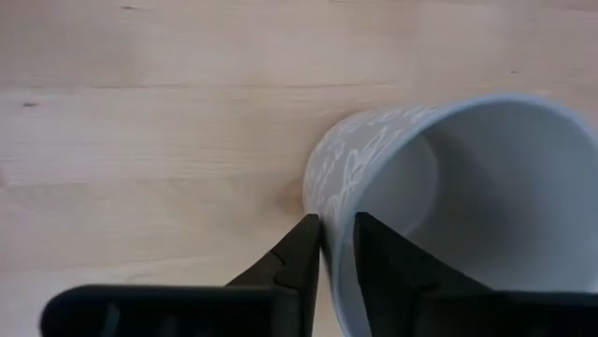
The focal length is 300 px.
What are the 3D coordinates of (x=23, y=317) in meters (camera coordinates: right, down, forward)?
(-0.154, 0.081, 0.166)

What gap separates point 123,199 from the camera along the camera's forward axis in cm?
16.2

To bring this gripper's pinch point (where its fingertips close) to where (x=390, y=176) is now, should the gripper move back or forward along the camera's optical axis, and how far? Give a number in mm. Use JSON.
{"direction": "forward", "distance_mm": 63}

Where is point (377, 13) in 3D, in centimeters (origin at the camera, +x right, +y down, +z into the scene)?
(4.1, -8.6, 16.3)

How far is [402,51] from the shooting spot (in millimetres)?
171

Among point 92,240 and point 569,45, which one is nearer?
point 92,240

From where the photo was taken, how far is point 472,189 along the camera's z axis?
0.152 meters

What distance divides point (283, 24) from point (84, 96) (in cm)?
10.5

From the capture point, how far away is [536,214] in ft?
0.406

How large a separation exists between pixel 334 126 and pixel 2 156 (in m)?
0.166

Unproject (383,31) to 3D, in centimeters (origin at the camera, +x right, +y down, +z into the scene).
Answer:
(4.5, -7.8, 16.6)

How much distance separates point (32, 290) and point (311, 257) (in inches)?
7.16

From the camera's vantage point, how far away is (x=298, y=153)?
0.570 ft

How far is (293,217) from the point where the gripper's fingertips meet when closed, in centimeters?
7.5

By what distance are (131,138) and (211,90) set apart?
0.048 metres

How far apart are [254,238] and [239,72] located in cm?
9.4

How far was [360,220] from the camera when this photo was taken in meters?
0.093

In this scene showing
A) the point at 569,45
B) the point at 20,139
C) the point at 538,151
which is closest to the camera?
the point at 538,151

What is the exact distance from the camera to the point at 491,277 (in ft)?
0.433

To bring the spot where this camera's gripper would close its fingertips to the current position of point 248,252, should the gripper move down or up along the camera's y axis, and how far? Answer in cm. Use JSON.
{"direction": "down", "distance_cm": 2.9}

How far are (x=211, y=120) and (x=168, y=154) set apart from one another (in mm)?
29

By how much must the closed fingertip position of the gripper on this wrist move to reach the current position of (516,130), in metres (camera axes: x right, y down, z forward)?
(0.072, -0.035, 0.005)

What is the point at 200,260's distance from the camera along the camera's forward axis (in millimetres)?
178

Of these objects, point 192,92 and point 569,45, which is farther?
point 569,45

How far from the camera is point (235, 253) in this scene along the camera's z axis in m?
0.181

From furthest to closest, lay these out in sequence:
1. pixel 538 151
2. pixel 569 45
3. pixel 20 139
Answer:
pixel 569 45, pixel 20 139, pixel 538 151

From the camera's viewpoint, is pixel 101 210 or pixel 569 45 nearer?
pixel 101 210
